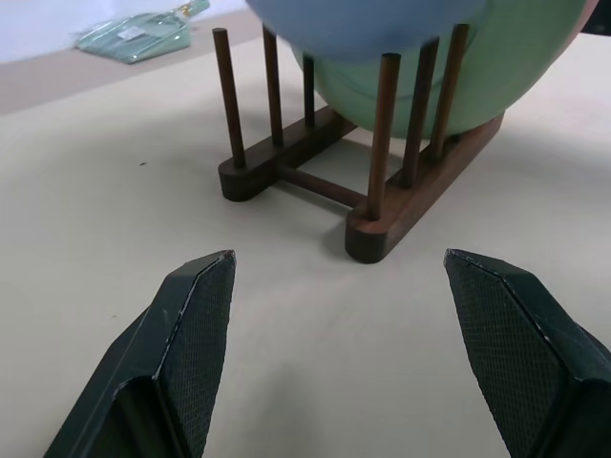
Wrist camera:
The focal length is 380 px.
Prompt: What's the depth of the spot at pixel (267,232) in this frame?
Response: 0.208 m

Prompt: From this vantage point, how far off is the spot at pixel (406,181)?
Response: 0.207 m

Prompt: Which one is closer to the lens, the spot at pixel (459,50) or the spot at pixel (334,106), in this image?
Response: the spot at pixel (459,50)

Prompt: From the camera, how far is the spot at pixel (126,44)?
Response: 0.496 m

